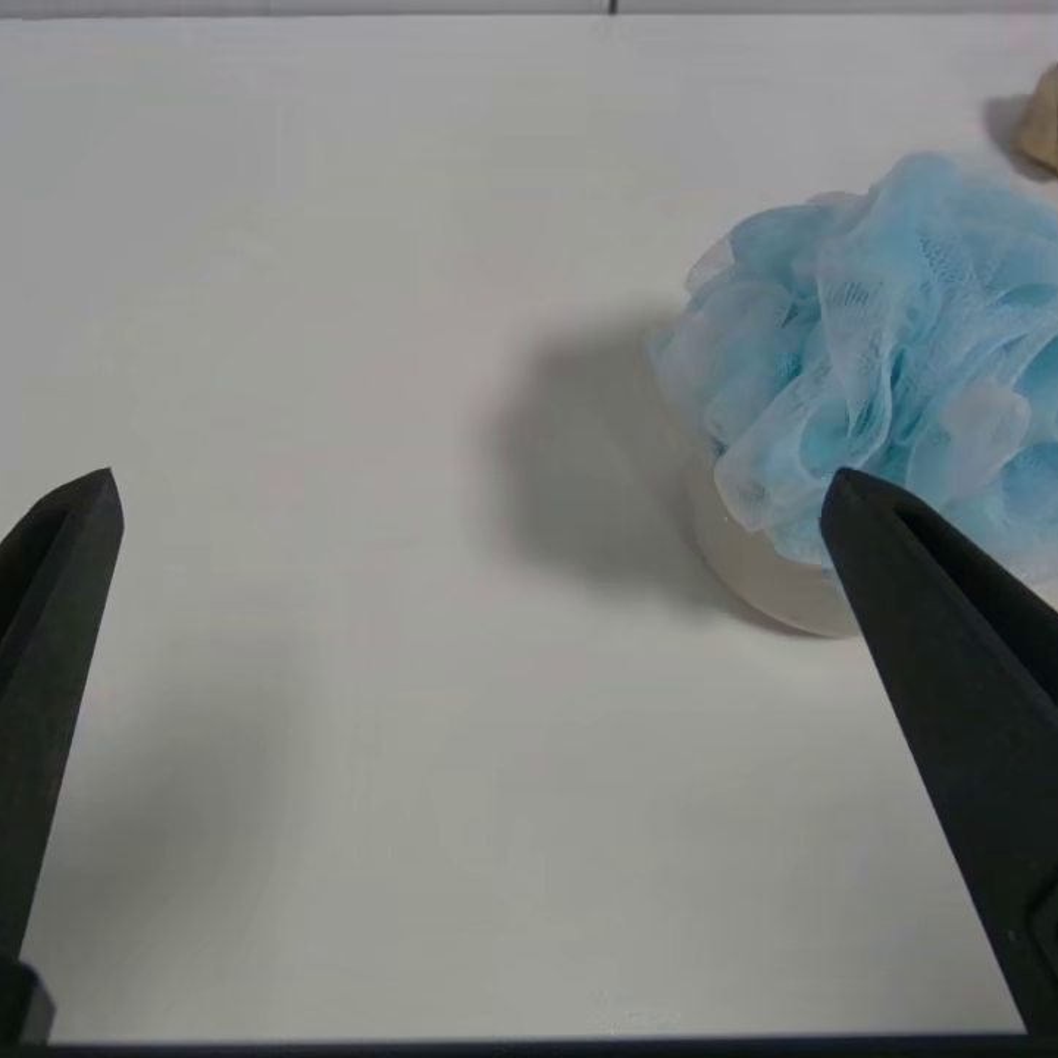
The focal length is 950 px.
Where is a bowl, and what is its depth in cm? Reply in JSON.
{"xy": [757, 573], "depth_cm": 32.1}
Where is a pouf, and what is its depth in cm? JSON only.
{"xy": [933, 354], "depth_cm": 23.6}
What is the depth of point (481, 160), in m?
0.480
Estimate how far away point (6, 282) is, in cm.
44.1
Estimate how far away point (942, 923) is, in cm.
29.6
